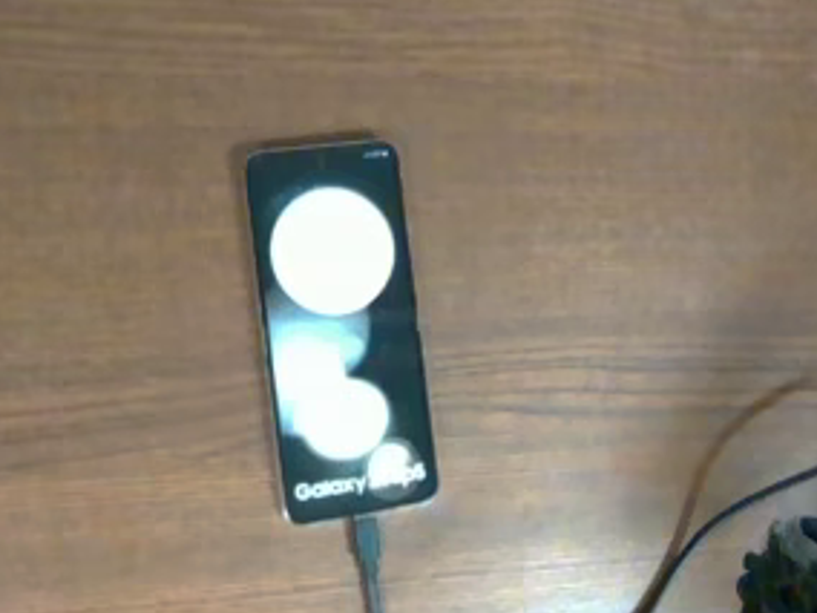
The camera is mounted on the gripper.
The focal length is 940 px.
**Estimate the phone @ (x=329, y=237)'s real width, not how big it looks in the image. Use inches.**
My estimate is 2.7 inches.

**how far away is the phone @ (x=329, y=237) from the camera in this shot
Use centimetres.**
I'd say 42.0 centimetres.

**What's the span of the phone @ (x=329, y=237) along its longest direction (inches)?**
Roughly 6.5 inches.

